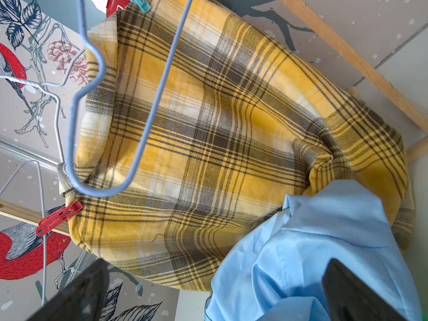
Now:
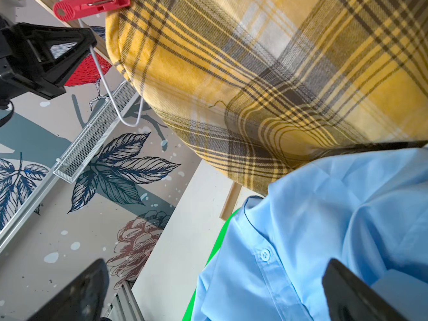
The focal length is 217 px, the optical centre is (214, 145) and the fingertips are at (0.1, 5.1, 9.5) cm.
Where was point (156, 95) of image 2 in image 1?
[110, 252]
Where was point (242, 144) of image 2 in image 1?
[181, 258]
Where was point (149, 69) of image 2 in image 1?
[101, 237]
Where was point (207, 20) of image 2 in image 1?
[130, 196]
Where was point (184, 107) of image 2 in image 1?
[132, 251]
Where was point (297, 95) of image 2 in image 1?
[201, 211]
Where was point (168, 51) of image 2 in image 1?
[112, 221]
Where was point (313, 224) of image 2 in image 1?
[244, 295]
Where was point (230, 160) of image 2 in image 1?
[178, 274]
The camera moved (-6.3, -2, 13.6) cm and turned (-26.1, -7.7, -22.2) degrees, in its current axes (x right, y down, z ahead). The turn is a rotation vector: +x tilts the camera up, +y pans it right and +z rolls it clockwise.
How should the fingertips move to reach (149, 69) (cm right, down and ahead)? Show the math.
In image 1: (101, 237)
Lens distortion: small, but non-square pixels can throw off triangulation
Depth ≈ 20.8 cm
Right of the camera ≈ -6.2 cm
Down from the camera ≈ -6.8 cm
From the fingertips = (right, down, depth) − fingertips = (-6.2, -6.8, 20.8) − (0.1, 5.1, 9.5) = (-6.3, -11.9, 11.3) cm
Between the fingers? no
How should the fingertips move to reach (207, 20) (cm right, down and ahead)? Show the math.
In image 1: (130, 196)
Lens distortion: small, but non-square pixels can throw off triangulation
Depth ≈ 18.5 cm
Right of the camera ≈ -0.6 cm
Down from the camera ≈ -9.9 cm
From the fingertips = (right, down, depth) − fingertips = (-0.6, -9.9, 18.5) − (0.1, 5.1, 9.5) = (-0.7, -15.0, 9.0) cm
Between the fingers? no
